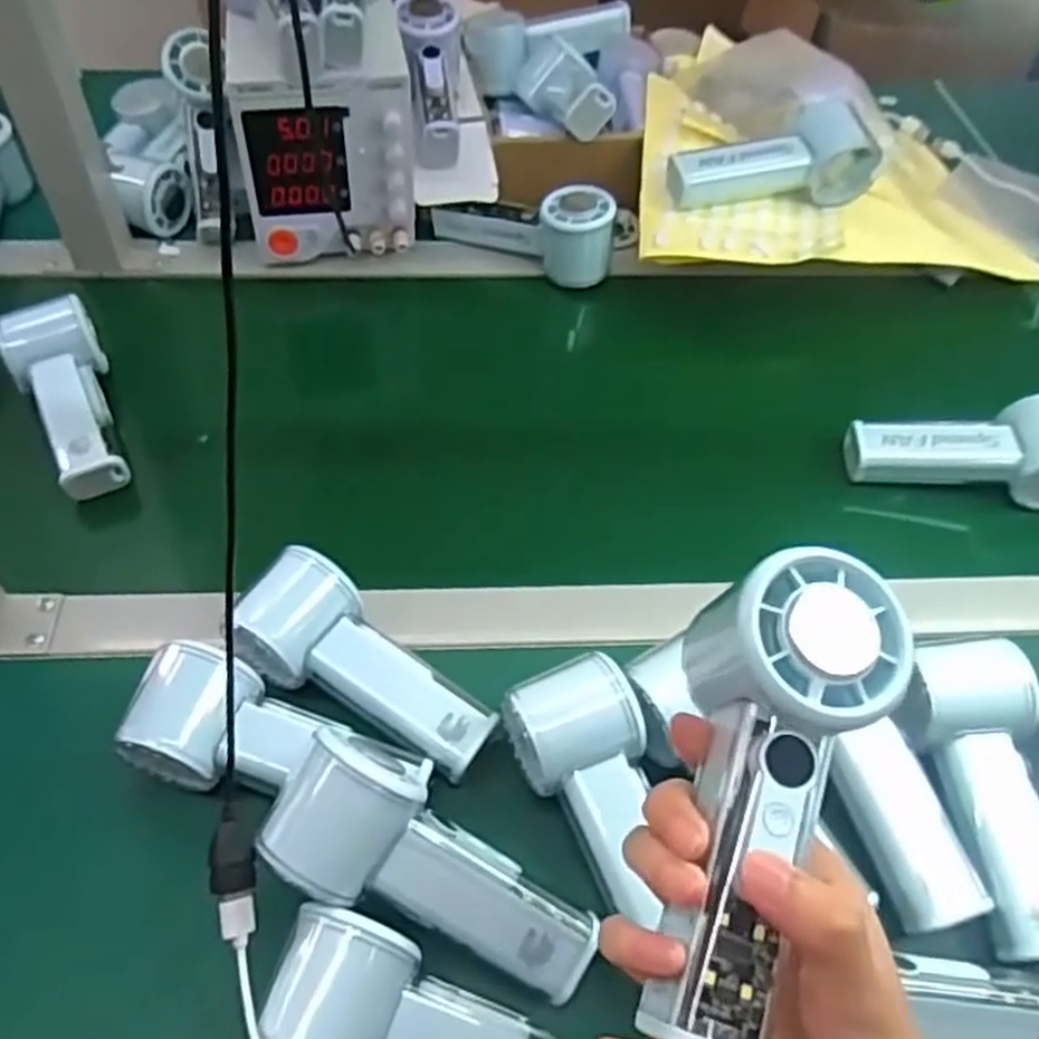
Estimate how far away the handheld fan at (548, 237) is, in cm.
70.6
